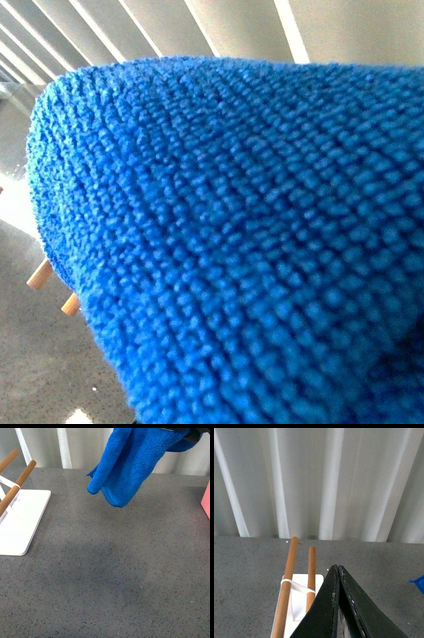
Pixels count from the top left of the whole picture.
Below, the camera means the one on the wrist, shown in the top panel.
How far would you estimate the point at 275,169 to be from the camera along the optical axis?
6.4cm

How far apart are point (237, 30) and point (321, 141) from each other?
1.652 ft

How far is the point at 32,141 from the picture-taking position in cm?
8.8

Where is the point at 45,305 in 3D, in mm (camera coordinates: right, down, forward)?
(-268, 150, 552)

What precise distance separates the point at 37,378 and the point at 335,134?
54.1 centimetres

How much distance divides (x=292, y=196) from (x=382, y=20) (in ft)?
1.41

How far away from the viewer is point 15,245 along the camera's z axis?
0.71m

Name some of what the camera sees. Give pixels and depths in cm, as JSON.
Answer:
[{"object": "towel", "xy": [270, 240], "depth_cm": 5.9}]

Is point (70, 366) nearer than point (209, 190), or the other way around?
point (209, 190)

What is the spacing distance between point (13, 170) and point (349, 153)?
1060 mm

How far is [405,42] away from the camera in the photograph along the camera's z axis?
403 mm

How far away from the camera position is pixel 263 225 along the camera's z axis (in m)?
0.06

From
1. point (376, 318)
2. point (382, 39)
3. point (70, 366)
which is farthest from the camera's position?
point (70, 366)

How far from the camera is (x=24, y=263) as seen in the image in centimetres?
65.2

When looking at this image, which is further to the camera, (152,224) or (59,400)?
(59,400)

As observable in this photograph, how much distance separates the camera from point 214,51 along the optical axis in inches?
21.43

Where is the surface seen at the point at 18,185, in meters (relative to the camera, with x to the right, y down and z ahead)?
(-0.490, -0.066, 0.874)

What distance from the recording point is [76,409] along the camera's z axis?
0.41 metres
